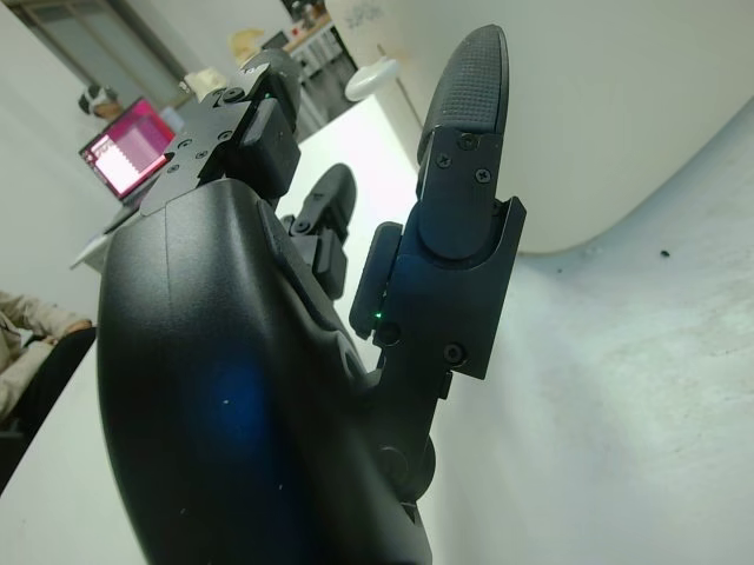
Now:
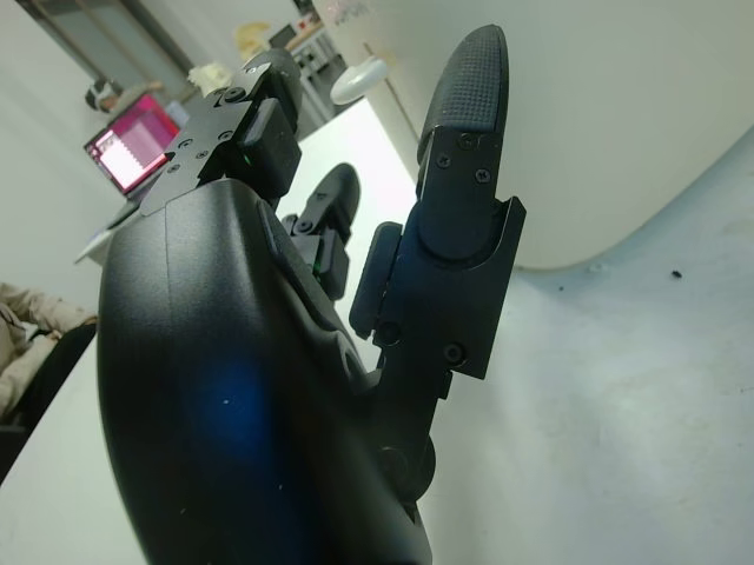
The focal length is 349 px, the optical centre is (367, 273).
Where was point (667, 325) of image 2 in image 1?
[657, 298]
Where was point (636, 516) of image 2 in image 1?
[635, 466]
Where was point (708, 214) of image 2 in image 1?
[693, 199]
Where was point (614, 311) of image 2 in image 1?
[609, 288]
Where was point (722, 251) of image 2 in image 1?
[706, 231]
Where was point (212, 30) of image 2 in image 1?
[206, 37]
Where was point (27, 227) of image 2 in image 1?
[21, 234]
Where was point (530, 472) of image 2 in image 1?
[536, 435]
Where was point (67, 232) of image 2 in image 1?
[61, 238]
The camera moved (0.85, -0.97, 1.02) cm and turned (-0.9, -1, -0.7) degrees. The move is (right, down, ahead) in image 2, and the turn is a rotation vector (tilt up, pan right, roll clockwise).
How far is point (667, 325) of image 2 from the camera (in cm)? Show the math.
In image 1: (657, 298)
Lens distortion: small
With the camera's turn undone = (657, 298) rotated by (0.9, 1, 0.7) degrees = (667, 296)
Parallax in y = 296 − 325 = -29 px
Pixels from centre = 296 − 273 = 23 px
Depth = (focal length × move down − pixels from centre × move ahead) / parallax = (349 × (-0.97) − 23 × 1.02) / (-29) = (-338.53 − 23.46) / (-29) = -361.99 / (-29) = 12.5 cm
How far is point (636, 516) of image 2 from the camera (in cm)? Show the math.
In image 1: (635, 466)
Lens distortion: small
With the camera's turn undone = (635, 466) rotated by (0.9, 1, 0.7) degrees = (640, 465)
Parallax in y = 465 − 516 = -51 px
Pixels from centre = 465 − 273 = 192 px
Depth = (focal length × move down − pixels from centre × move ahead) / parallax = (349 × (-0.97) − 192 × 1.02) / (-51) = (-338.53 − 195.84) / (-51) = -534.37 / (-51) = 10.5 cm
